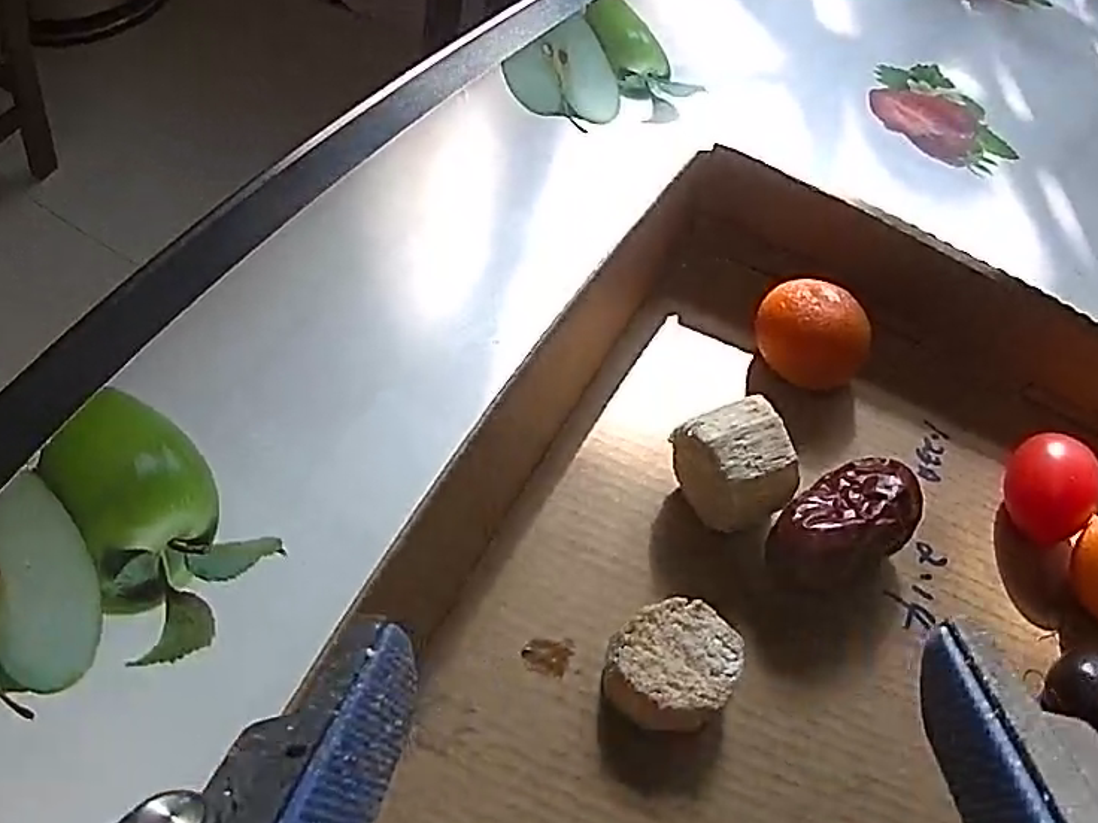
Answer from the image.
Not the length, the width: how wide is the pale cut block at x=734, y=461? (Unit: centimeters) 2.9 centimeters.
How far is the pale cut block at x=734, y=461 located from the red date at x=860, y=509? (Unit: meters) 0.033 meters.
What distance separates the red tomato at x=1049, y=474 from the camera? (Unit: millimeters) 236 millimeters.
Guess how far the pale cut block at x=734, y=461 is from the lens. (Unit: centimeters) 20.7 centimeters.
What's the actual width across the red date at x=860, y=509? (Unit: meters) 0.025 meters.
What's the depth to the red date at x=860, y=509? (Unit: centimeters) 21.1 centimeters.
